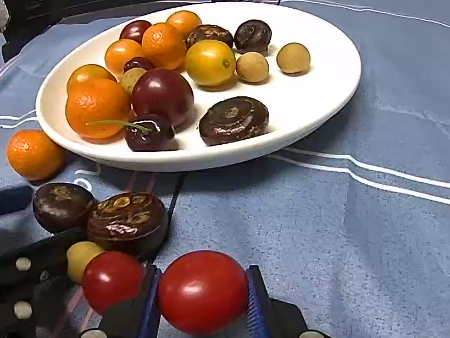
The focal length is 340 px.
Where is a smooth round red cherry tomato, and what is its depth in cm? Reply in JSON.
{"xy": [203, 292], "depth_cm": 10.1}
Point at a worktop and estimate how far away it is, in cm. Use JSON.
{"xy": [449, 256], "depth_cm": 13.8}
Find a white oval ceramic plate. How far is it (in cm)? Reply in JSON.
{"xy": [334, 80], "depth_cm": 22.1}
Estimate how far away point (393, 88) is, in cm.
23.8
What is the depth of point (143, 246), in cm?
15.8
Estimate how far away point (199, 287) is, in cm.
10.1
